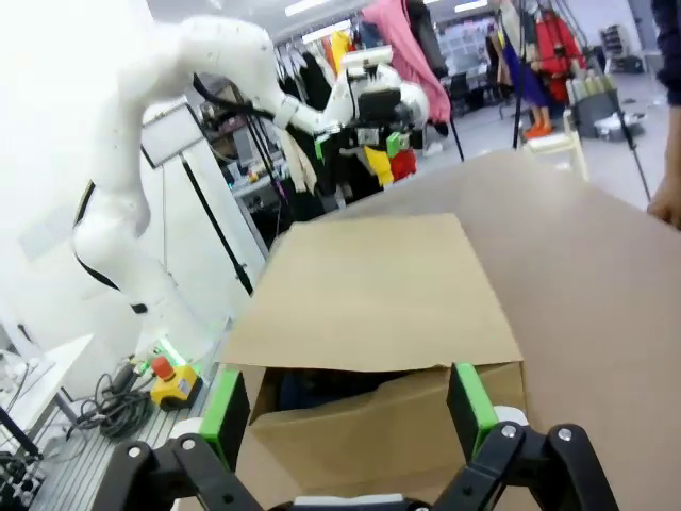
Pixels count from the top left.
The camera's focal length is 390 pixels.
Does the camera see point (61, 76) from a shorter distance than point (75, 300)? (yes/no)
Yes
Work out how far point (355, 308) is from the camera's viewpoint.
28.6 centimeters
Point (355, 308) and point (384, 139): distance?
30.8 centimeters
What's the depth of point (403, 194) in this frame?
81.3 centimeters
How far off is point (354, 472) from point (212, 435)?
17.0 centimeters
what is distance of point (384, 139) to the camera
51.1 centimeters
